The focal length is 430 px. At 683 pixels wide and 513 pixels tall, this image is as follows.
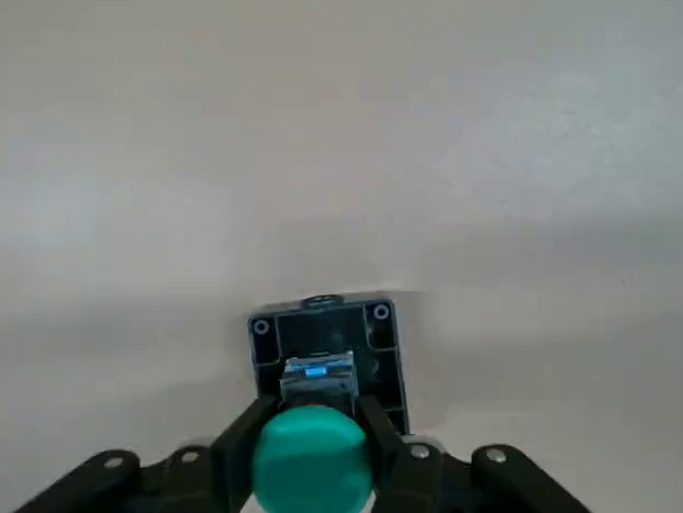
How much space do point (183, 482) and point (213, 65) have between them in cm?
21.0

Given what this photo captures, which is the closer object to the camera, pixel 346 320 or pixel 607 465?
pixel 346 320

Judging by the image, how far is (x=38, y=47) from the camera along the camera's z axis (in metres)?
0.233

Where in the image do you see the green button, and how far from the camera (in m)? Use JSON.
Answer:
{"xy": [313, 457], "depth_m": 0.113}

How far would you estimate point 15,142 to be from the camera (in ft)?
0.776

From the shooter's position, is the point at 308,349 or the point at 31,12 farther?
the point at 31,12

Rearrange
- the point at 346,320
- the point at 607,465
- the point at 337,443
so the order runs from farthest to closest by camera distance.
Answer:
1. the point at 607,465
2. the point at 346,320
3. the point at 337,443

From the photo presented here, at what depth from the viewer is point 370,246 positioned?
0.232 metres

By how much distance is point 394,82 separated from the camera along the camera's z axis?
0.746 ft

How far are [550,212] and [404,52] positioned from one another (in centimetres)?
11.6

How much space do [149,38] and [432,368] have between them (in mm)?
237

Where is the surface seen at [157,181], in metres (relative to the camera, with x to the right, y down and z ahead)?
(-0.102, -0.041, 0.235)

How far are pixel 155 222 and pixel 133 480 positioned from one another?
6.56 inches

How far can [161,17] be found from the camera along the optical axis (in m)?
0.230

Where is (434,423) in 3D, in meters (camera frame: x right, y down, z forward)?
(0.052, 0.093, 0.235)

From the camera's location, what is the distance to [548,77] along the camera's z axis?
0.735 feet

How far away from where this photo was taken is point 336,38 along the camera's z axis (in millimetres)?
227

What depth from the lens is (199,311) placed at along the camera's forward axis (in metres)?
0.237
